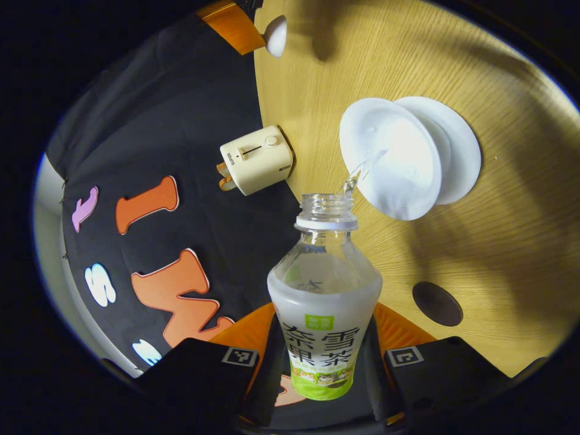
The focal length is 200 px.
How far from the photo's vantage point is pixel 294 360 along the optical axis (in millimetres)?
100

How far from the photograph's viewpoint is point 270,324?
104 mm

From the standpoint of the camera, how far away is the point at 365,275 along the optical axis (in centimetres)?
8.6

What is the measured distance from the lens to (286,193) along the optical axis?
0.65 m

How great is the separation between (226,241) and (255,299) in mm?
214

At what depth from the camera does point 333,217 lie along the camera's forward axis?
0.09 m

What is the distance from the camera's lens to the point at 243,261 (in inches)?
22.16

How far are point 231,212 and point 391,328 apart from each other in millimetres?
559

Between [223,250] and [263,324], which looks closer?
[263,324]

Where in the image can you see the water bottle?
(324, 302)

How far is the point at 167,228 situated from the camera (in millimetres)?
492

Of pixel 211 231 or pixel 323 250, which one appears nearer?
pixel 323 250

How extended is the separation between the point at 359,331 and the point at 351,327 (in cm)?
1.2

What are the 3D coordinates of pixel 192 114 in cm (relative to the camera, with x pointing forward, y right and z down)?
(50.7, -35.0, -39.0)

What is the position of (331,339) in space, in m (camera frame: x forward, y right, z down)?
(0.081, 0.019, 0.073)

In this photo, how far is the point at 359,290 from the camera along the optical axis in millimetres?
79

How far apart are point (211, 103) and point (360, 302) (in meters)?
0.74

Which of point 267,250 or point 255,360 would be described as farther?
point 267,250
